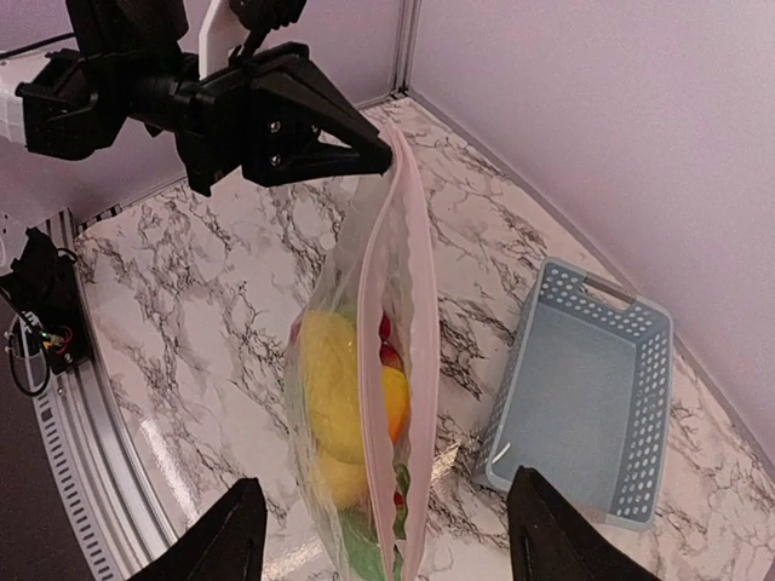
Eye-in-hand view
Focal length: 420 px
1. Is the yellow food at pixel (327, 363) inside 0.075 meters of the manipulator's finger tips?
no
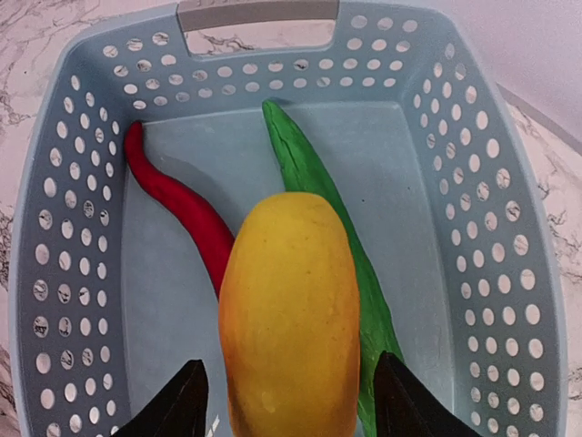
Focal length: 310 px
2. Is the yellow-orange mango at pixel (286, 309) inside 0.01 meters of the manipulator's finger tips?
no
